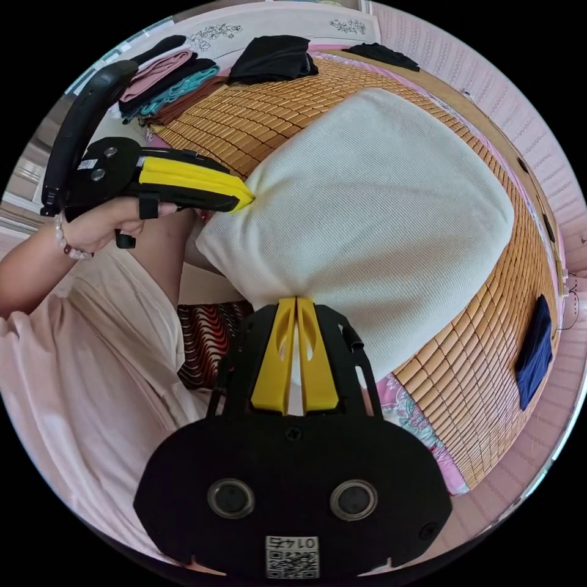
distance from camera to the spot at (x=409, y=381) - 23.2 centimeters
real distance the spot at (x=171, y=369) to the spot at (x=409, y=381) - 40.1 centimeters
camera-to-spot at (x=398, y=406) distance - 23.7 centimeters
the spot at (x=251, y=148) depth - 26.2 centimeters
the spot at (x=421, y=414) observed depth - 22.7 centimeters
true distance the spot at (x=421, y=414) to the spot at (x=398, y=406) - 6.7 centimeters
